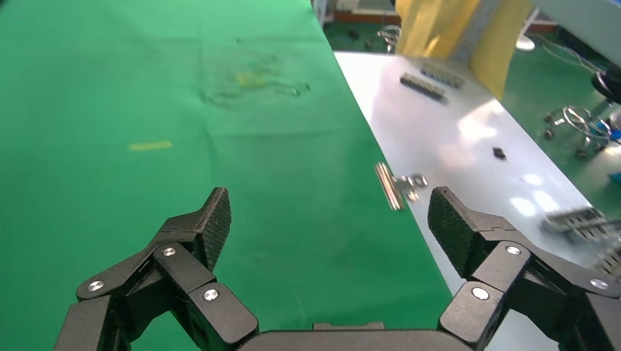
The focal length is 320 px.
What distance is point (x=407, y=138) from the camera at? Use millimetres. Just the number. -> 604
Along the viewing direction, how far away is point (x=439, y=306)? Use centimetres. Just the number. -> 32.9
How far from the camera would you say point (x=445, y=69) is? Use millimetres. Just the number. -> 806
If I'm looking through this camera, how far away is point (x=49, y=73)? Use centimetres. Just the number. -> 46.0
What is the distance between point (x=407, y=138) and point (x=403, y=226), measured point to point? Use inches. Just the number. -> 10.5
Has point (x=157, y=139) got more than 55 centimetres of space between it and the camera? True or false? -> false
